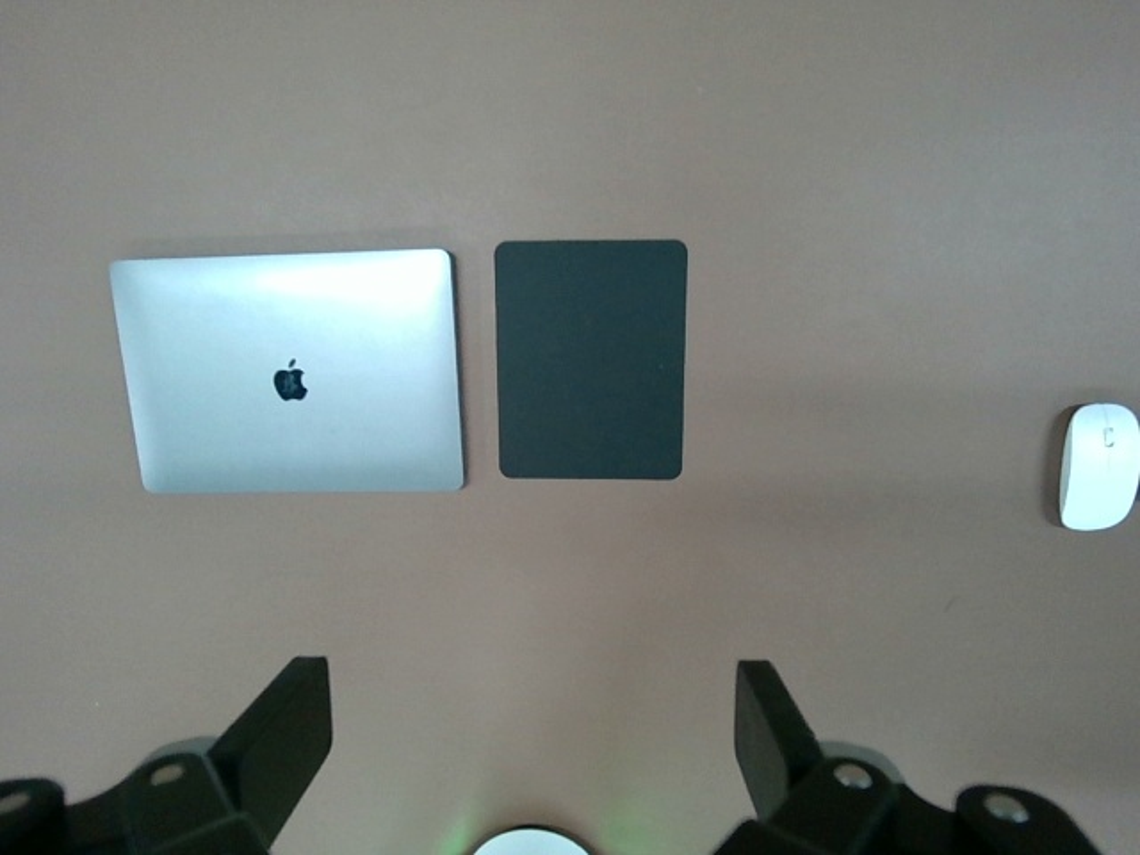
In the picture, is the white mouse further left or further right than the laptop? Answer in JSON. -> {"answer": "right"}
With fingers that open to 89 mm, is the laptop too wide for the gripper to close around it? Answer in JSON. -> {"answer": true}
